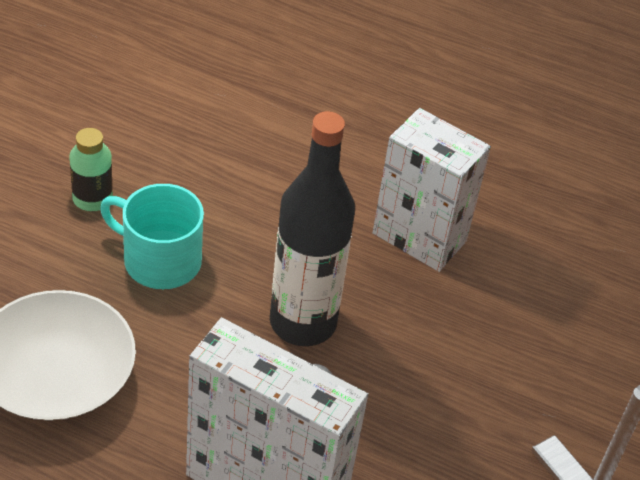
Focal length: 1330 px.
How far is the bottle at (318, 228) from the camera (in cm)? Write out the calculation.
True size ≈ 7.4 cm
Opposite edges: (279, 223), (351, 234)
Size in pixels = √((351 - 279)² + (234 - 223)²) = 73 px
Depth = focal length × true size / size in pixels = 1330 × 7.4 / 73 = 134.8 cm
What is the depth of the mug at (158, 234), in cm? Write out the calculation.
True size ≈ 11.6 cm
Opposite edges: (145, 187), (173, 287)
Size in pixels = √((173 - 145)² + (287 - 187)²) = 104 px
Depth = focal length × true size / size in pixels = 1330 × 11.6 / 104 = 148.3 cm
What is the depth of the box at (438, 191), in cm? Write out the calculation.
True size ≈ 11.1 cm
Opposite edges: (382, 177), (476, 201)
Size in pixels = √((476 - 382)² + (201 - 177)²) = 97 px
Depth = focal length × true size / size in pixels = 1330 × 11.1 / 97 = 152.2 cm
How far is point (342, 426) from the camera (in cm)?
115.5
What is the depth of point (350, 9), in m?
1.859
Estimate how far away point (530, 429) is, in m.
1.414
